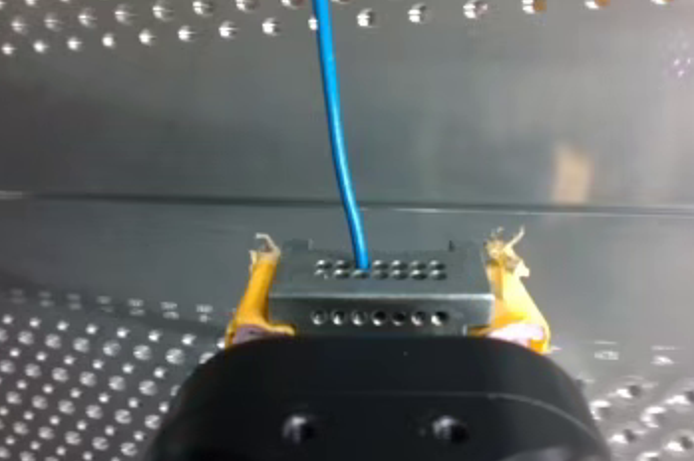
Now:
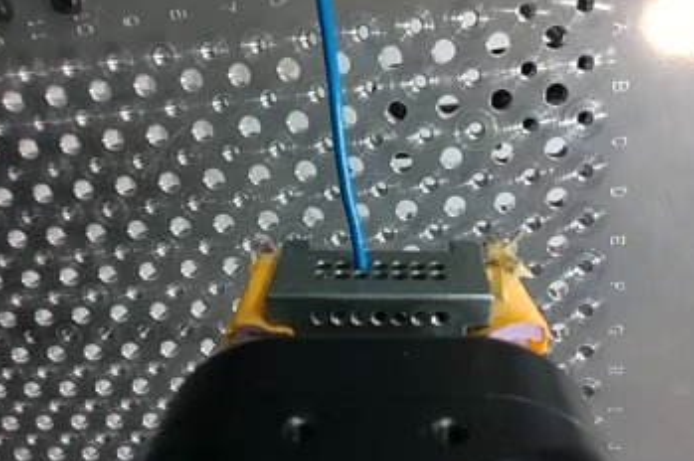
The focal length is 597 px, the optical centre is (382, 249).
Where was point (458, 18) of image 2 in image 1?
out of view
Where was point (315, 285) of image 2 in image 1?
moved
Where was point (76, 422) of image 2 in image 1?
out of view
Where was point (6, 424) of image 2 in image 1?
out of view
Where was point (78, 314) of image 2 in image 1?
out of view
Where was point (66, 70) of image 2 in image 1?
out of view
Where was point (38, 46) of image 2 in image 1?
out of view
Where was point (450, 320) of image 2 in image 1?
moved
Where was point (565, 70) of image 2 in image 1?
out of view
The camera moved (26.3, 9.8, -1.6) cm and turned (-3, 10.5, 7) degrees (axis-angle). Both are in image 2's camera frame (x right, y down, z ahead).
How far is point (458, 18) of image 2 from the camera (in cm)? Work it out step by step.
Match in image 1: out of view, so can't triangulate
Estimated depth ≈ 23.9 cm
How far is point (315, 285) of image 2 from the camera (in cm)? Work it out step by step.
Match in image 1: it moved, so can't triangulate
Estimated depth ≈ 11.1 cm
